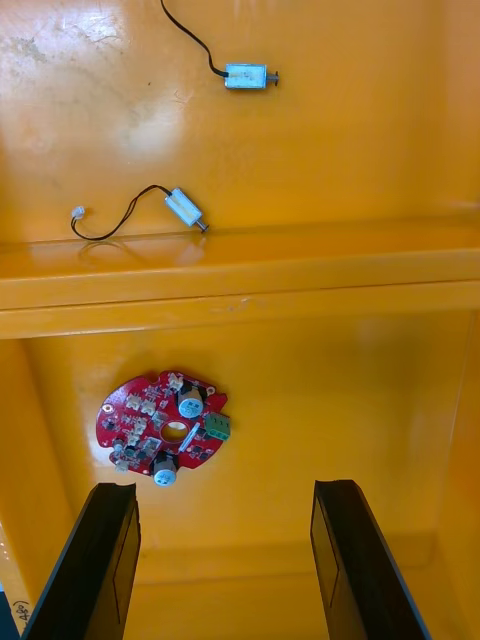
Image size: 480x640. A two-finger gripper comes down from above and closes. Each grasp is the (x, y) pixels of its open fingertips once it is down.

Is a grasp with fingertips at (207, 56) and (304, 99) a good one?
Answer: No

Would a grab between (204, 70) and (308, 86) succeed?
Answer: No

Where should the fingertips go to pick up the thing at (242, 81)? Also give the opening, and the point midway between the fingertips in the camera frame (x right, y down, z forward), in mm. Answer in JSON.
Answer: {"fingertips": [[246, 43], [246, 112]], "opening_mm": 32, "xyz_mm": [9, -123, 207]}

